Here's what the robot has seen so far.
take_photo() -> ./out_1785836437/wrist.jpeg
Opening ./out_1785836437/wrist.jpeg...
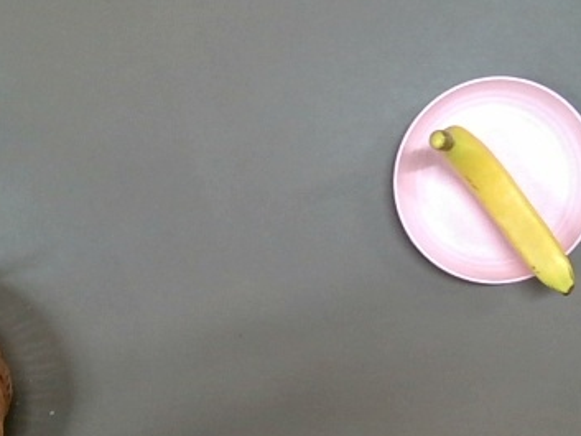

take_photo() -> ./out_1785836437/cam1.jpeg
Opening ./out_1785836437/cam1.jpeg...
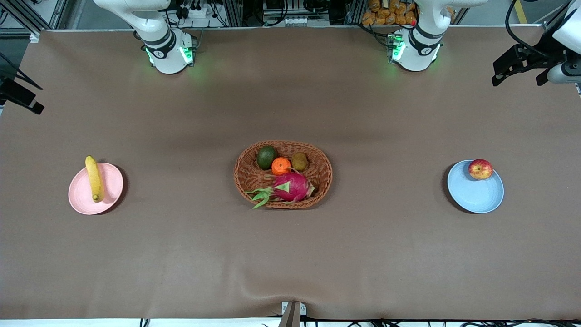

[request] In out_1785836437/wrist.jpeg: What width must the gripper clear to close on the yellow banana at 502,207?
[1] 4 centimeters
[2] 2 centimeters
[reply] 1
